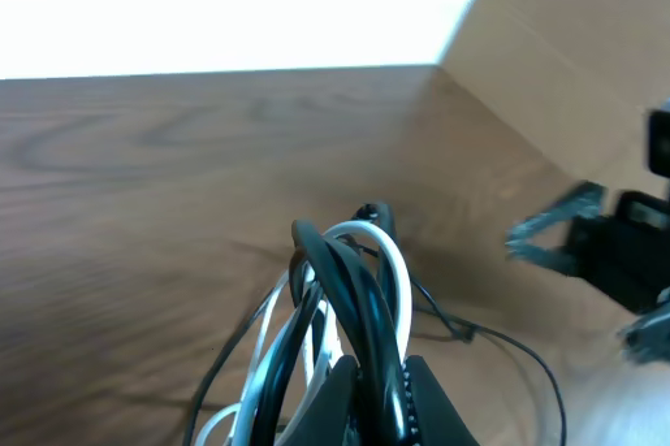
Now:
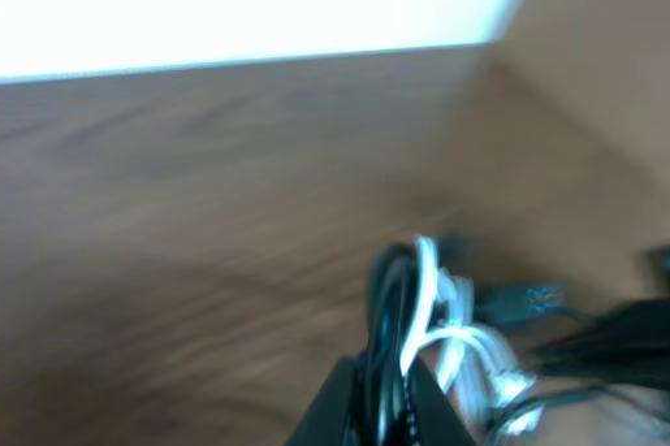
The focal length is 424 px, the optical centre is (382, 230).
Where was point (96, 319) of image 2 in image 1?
[36, 340]
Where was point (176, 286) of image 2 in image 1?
[123, 303]
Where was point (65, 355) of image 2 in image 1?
[0, 380]
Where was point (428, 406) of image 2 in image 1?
on the gripper
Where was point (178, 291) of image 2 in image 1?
[126, 309]
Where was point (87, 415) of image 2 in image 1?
[27, 443]
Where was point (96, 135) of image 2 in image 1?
[30, 146]
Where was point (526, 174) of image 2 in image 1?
[466, 190]
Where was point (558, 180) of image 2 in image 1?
[495, 195]
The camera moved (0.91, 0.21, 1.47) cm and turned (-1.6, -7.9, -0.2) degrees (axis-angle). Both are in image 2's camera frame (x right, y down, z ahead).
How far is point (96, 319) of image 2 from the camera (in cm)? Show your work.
Match in image 1: (36, 340)
Lens distortion: small
With the camera's turn undone = (36, 340) rotated by (1.6, 7.9, 0.2) degrees = (125, 317)
Disparity in x = 125 - 96 = 29 px
Pixels from centre = 125 - 382 = -257 px
Depth = (focal length * move right - pixels from centre * move ahead) / disparity = (424 * 0.91 - (-257) * 1.47) / 29 = (385.84 - (-377.79)) / 29 = 763.63 / 29 = 26.3 cm
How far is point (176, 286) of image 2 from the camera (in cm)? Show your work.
Match in image 1: (123, 303)
Lens distortion: small
With the camera's turn undone = (123, 303) rotated by (1.6, 7.9, 0.2) degrees = (198, 285)
Disparity in x = 198 - 176 = 22 px
Pixels from centre = 198 - 382 = -184 px
Depth = (focal length * move right - pixels from centre * move ahead) / disparity = (424 * 0.91 - (-184) * 1.47) / 22 = (385.84 - (-270.48)) / 22 = 656.32 / 22 = 29.8 cm
